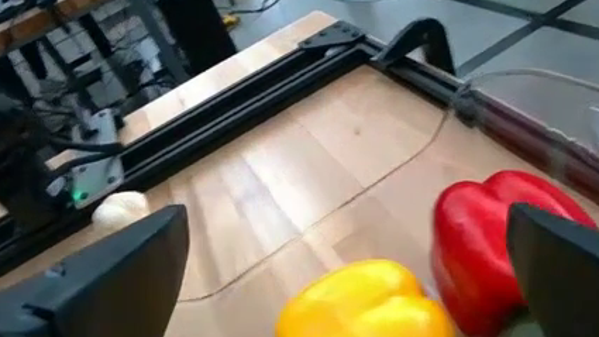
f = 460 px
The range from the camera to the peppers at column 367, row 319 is 19.2 centimetres.
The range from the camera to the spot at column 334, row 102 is 45.8 centimetres.
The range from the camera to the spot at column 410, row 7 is 231.2 centimetres.
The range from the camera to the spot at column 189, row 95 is 57.3 centimetres.
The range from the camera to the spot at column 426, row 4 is 228.5 centimetres.
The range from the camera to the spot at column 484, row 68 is 173.9 centimetres.
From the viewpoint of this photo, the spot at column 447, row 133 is 36.7 centimetres away.
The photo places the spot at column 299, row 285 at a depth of 31.2 centimetres.
